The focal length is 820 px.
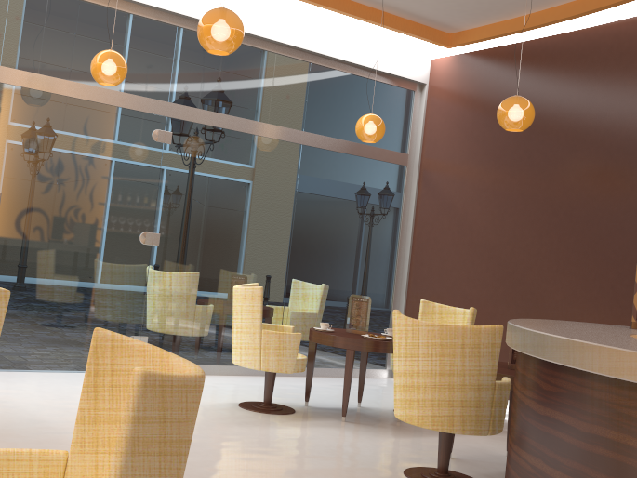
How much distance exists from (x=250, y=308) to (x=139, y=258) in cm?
171

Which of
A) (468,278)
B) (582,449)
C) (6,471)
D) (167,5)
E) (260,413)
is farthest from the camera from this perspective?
(468,278)

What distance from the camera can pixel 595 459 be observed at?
290 cm

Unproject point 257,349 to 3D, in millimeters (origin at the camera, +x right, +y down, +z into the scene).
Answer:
(-493, 880, 6614)

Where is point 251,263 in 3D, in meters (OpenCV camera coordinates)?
(-0.70, 0.26, 8.58)

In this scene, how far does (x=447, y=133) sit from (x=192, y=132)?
3.08m

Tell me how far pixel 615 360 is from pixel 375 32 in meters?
6.97

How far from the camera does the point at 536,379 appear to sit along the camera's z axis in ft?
10.9

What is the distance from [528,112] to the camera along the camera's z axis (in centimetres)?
668

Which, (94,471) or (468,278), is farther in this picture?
(468,278)

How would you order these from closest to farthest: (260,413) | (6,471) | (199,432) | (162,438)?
(162,438)
(6,471)
(199,432)
(260,413)

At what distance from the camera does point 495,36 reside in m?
8.89

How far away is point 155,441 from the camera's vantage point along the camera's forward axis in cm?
170

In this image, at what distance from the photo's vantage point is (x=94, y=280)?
7545 millimetres

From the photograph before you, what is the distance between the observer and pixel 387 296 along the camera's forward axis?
9742 mm

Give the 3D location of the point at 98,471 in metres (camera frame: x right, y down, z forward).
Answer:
(-0.59, 0.62, 2.20)

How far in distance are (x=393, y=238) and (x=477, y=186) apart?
1.21 m

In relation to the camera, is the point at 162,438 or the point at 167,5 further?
the point at 167,5

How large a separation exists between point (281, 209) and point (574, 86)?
125 inches

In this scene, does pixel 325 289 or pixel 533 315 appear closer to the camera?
pixel 533 315

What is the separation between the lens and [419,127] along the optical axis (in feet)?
32.4

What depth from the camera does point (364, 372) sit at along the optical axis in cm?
755

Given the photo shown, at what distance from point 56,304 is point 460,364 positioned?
4.00 meters
